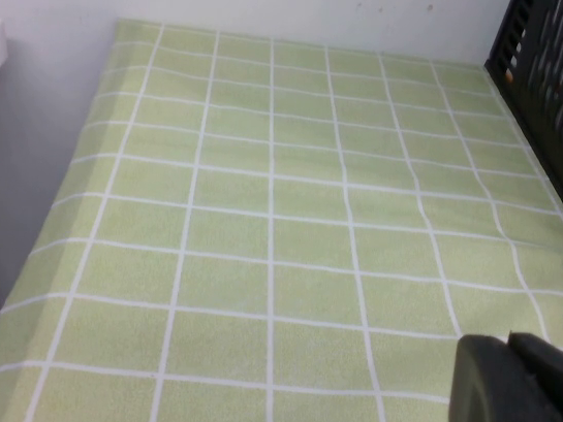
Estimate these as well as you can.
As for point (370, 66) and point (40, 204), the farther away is point (40, 204).
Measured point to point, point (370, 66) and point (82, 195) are 31 cm apart.
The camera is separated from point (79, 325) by 29 cm.
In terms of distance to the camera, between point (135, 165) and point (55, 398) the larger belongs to point (135, 165).
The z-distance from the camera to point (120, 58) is 50 cm.
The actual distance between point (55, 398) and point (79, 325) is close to 4 cm.
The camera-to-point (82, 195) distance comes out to 36 cm.
